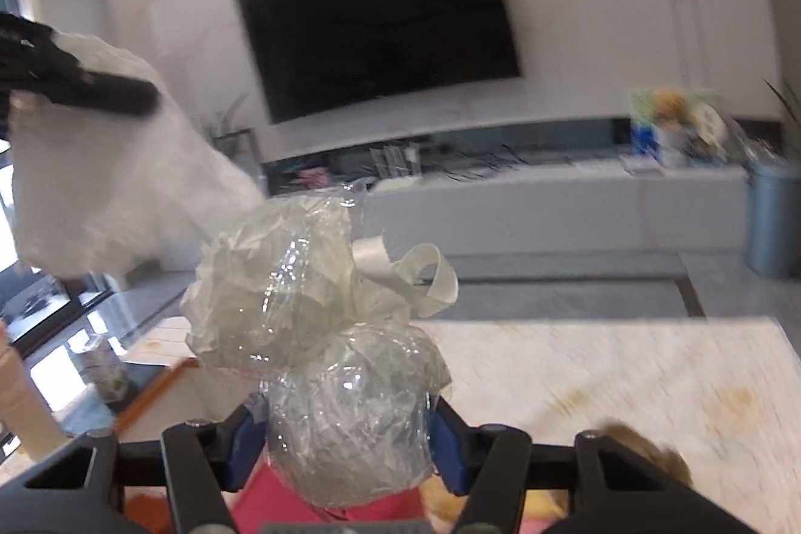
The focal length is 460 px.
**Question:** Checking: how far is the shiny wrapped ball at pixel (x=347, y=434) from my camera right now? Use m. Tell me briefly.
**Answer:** The shiny wrapped ball at pixel (x=347, y=434) lies at roughly 0.111 m from the camera.

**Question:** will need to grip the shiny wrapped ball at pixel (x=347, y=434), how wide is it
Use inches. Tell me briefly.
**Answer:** In reality, the shiny wrapped ball at pixel (x=347, y=434) is 1.7 in wide.

